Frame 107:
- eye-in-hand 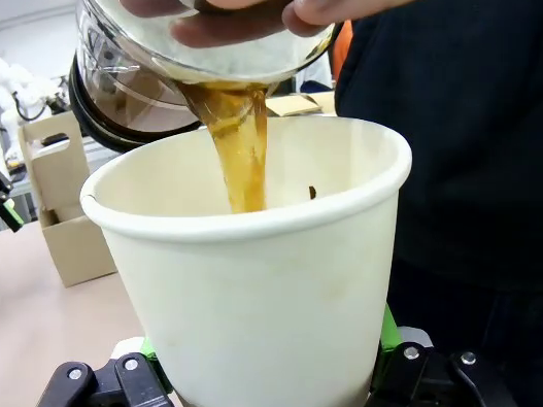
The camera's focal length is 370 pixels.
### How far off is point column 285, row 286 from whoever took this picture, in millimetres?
67 millimeters

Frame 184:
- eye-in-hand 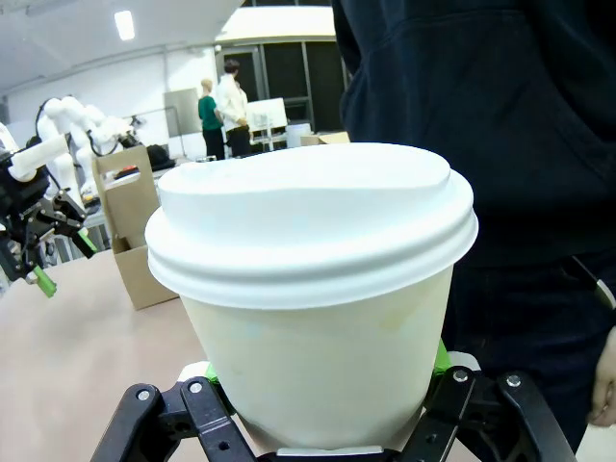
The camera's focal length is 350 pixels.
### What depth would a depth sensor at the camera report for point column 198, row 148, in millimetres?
5972 millimeters

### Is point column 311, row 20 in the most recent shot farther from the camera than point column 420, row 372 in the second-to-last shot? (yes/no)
yes

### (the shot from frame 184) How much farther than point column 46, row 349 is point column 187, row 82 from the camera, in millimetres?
5241 millimeters

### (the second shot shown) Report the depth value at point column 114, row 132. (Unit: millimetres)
1863 millimeters

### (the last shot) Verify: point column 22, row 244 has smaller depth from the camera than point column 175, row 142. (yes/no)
yes

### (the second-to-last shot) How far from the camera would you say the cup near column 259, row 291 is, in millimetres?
67 millimeters

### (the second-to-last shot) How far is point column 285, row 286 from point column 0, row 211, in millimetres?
472 millimeters

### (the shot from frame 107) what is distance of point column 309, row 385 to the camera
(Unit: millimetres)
82 millimeters

